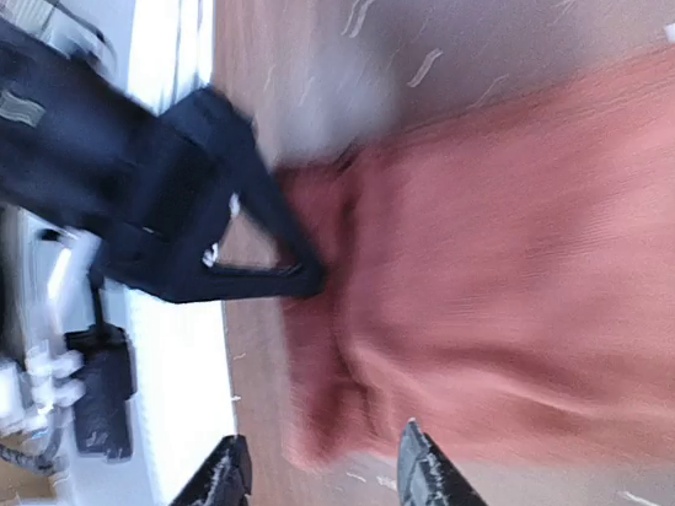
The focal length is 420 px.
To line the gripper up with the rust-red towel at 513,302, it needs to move 3.3 in right.
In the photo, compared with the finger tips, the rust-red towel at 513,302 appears higher.
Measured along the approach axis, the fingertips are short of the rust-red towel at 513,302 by 3.1 in.
